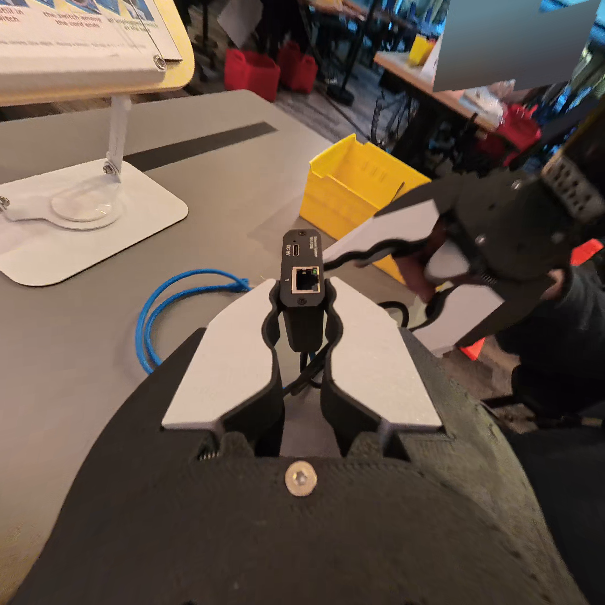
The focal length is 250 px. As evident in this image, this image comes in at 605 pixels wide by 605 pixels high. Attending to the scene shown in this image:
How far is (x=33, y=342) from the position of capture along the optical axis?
0.801 ft

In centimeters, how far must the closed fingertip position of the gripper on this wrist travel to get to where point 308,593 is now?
11.8

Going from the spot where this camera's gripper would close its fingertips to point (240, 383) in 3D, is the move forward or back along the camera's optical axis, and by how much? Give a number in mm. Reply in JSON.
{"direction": "back", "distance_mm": 71}

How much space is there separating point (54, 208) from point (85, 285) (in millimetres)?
120

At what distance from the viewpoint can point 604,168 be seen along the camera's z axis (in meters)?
0.109

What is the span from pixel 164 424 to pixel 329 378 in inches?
1.72

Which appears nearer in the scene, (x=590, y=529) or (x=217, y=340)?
(x=217, y=340)

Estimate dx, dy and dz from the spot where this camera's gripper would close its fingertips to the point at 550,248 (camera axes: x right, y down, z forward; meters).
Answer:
(0.150, -0.022, 0.011)

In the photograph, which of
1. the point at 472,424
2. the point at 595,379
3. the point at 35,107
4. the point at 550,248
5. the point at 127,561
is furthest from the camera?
the point at 35,107

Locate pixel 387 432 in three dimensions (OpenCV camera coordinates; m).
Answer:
(0.021, 0.032, 0.062)

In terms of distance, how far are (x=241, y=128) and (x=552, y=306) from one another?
678mm

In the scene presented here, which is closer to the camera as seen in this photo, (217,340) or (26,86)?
(217,340)

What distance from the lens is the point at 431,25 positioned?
3.802 meters

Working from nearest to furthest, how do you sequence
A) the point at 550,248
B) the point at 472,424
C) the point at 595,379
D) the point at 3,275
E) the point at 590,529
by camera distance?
the point at 472,424 < the point at 550,248 < the point at 590,529 < the point at 3,275 < the point at 595,379

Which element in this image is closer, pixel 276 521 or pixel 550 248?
pixel 276 521

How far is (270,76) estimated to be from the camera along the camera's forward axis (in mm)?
2311

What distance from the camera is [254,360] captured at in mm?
80

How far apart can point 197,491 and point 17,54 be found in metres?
0.328

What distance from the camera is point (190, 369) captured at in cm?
7.7

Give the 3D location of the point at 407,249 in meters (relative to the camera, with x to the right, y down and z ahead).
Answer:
(0.076, -0.039, 0.185)

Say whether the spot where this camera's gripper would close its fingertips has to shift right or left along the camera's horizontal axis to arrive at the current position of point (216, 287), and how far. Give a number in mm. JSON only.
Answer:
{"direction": "left", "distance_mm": 113}

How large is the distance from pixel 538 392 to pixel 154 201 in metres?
0.604

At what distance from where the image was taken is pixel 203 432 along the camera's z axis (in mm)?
61

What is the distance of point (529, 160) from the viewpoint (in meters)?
3.254

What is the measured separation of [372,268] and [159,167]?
1.370 feet

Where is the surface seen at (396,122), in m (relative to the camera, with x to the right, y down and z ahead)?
(1.223, -2.346, 3.312)

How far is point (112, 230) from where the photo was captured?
13.24 inches
